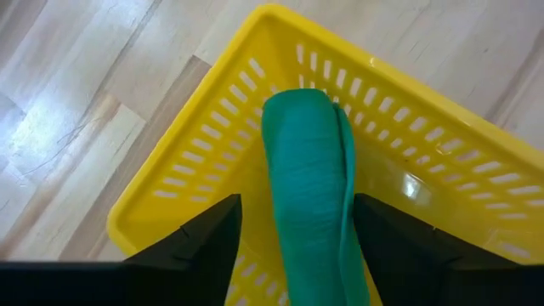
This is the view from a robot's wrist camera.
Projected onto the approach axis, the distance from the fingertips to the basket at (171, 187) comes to 1.6 cm.
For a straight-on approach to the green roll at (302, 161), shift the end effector 0.1 cm to the right and 1.7 cm up.
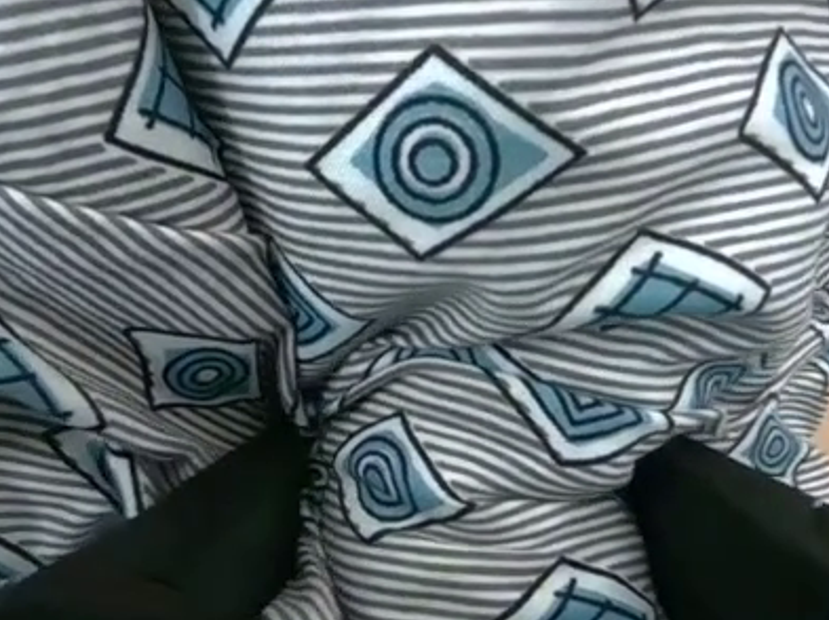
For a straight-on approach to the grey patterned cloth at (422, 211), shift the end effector 0.8 cm to the left and 4.2 cm up.
